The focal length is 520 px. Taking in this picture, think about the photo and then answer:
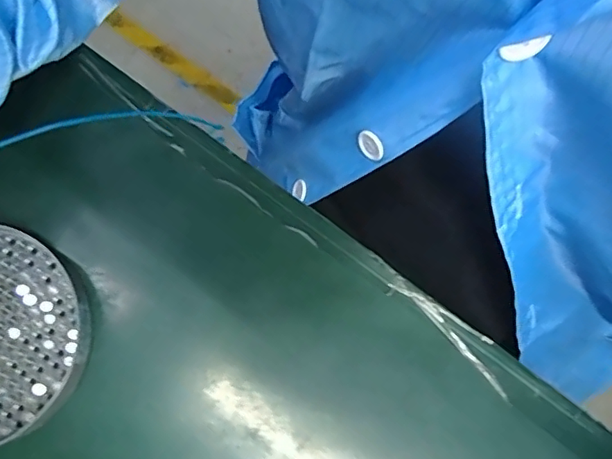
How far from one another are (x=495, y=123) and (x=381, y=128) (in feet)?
0.246

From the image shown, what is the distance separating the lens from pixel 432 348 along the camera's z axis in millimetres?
282

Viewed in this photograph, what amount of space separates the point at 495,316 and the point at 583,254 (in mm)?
88

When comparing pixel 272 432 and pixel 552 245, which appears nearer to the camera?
pixel 272 432

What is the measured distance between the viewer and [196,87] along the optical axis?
119.2 centimetres

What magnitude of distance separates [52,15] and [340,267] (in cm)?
19.7

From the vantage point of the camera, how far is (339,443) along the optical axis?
26.4 cm

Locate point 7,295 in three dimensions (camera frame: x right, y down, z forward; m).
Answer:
(-0.157, 0.035, 0.259)

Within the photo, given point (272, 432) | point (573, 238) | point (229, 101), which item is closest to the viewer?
point (272, 432)

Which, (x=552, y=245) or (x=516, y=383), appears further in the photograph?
(x=552, y=245)

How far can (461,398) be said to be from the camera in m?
0.276

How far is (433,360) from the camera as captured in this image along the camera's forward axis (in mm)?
280

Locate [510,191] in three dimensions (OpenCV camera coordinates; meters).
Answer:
(0.110, -0.020, 0.296)

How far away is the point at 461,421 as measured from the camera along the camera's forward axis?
0.273m

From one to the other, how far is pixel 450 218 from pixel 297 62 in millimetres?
155

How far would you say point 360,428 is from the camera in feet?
0.875

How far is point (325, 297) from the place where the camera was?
0.284m

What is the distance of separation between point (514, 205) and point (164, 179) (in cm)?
19.8

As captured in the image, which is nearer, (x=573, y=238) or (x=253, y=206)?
(x=253, y=206)

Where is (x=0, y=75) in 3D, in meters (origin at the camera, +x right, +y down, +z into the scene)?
(-0.154, -0.077, 0.254)

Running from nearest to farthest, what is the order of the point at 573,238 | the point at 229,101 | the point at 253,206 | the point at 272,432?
the point at 272,432
the point at 253,206
the point at 573,238
the point at 229,101

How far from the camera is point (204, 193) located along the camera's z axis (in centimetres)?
29.4

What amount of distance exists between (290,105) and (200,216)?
20.9cm
